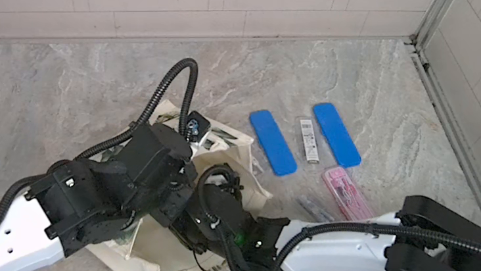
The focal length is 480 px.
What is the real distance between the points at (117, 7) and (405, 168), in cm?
72.7
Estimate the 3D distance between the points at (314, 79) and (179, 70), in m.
0.689
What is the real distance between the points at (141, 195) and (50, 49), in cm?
75.1
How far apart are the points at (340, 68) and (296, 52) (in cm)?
11.2
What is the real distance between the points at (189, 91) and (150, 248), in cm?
37.2
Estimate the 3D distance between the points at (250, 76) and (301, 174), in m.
0.271
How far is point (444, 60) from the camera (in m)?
1.149
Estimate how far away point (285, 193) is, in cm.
95.6
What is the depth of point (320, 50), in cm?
119.6
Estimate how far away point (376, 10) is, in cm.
118.9
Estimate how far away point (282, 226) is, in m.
0.643
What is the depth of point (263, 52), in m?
1.193
